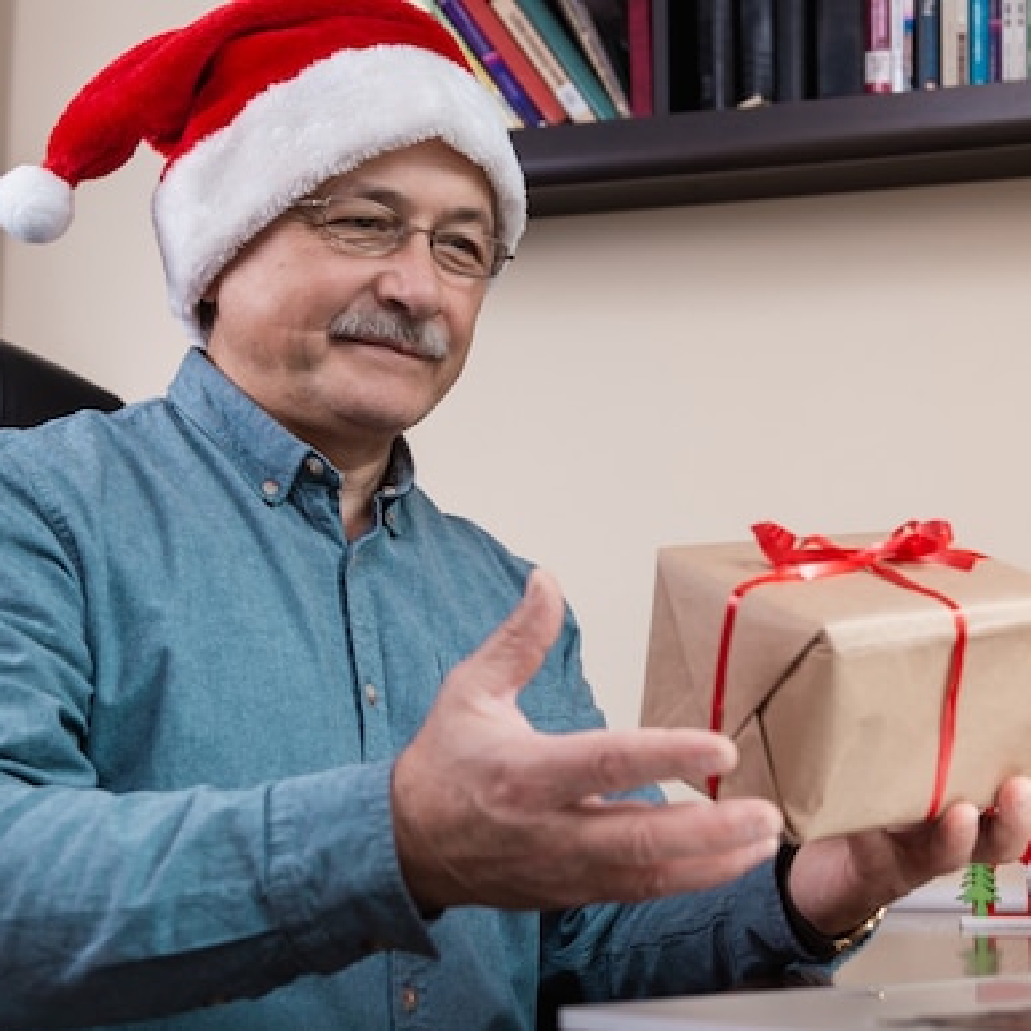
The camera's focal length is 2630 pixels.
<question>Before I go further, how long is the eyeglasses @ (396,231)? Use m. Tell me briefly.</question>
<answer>About 0.15 m, I think.</answer>
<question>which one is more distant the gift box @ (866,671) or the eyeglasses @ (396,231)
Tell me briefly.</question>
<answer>I think the eyeglasses.</answer>
